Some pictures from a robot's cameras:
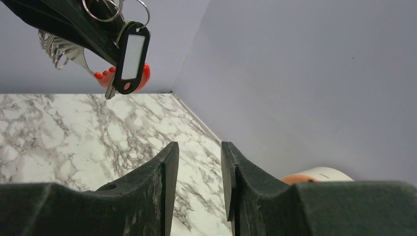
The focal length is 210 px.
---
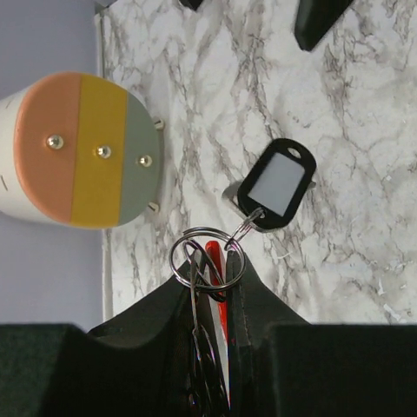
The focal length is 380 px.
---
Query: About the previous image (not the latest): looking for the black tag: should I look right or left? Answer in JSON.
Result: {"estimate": "left"}
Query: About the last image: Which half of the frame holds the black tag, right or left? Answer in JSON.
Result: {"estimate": "right"}
